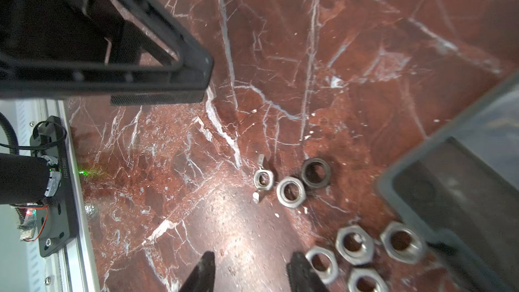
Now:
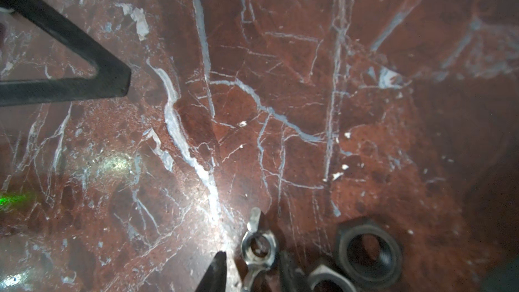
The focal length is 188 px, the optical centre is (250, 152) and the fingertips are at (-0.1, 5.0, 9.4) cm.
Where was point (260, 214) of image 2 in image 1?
[264, 159]
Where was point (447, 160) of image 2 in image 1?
[363, 125]
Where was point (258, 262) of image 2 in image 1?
[263, 187]
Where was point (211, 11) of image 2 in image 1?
[234, 43]
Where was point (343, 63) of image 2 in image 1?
[312, 74]
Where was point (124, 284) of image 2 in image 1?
[182, 209]
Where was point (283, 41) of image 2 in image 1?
[278, 61]
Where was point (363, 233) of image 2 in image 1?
[313, 161]
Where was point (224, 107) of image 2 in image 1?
[243, 101]
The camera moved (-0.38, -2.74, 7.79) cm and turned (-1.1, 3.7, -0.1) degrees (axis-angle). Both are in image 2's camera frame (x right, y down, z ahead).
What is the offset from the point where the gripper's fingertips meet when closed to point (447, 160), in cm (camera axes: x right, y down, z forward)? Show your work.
In image 1: (363, 125)
Lens distortion: small
Without the rotation = (363, 125) rotated by (1.1, -3.7, 0.1) degrees = (347, 123)
Parallax in x = 347 − 447 = -100 px
Pixels from centre = 347 − 250 = 97 px
Depth = (focal length × move right − pixels from centre × move ahead) / parallax = (188 × (-0.38) − 97 × 7.79) / (-100) = (-71.44 − 755.63) / (-100) = -827.07 / (-100) = 8.3 cm
Right of the camera = (x − centre x) × depth / focal length = (447 − 250) × 8.3 / 188 = 8.7 cm
Down from the camera = (y − centre y) × depth / focal length = (160 − 152) × 8.3 / 188 = 0.4 cm
From the fingertips = (right, down, depth) − fingertips = (8.7, 0.4, 8.3) − (-0.1, 5.0, 9.4) = (8.8, -4.6, -1.1) cm
If I closed now, would that point be between the fingertips? no
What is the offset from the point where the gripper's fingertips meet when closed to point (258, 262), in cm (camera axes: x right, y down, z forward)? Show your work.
In image 1: (263, 187)
Lens distortion: small
Without the rotation = (263, 187) rotated by (1.1, -3.7, 0.1) degrees = (251, 183)
Parallax in y = 183 − 262 = -79 px
Pixels from centre = 183 − 152 = 31 px
Depth = (focal length × move down − pixels from centre × move ahead) / parallax = (188 × (-2.74) − 31 × 7.79) / (-79) = (-515.12 − 241.49) / (-79) = -756.61 / (-79) = 9.6 cm
Right of the camera ≈ 0.4 cm
Down from the camera ≈ 5.2 cm
From the fingertips = (right, down, depth) − fingertips = (0.4, 5.2, 9.6) − (-0.1, 5.0, 9.4) = (0.5, 0.2, 0.2) cm
If I closed now, would that point be between the fingertips? yes
